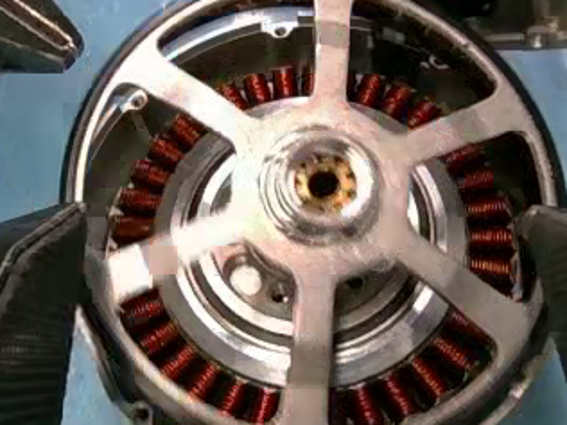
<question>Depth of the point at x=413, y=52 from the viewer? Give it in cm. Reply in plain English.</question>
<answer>The distance from the camera to the point at x=413, y=52 is 13.4 cm.</answer>
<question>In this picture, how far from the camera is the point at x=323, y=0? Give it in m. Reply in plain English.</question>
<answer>The distance from the camera to the point at x=323, y=0 is 0.129 m.</answer>
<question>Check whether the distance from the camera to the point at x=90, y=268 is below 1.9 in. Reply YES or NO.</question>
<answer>NO</answer>
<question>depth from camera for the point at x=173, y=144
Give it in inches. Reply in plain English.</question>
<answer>From where the picture was taken, the point at x=173, y=144 is about 4.7 in away.</answer>
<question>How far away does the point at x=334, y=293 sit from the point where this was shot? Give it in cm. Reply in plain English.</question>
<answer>The distance between the lens and the point at x=334, y=293 is 11.3 cm.</answer>
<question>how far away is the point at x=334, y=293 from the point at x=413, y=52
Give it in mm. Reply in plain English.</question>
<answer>The segment joining the point at x=413, y=52 and the point at x=334, y=293 has a length of 50 mm.</answer>
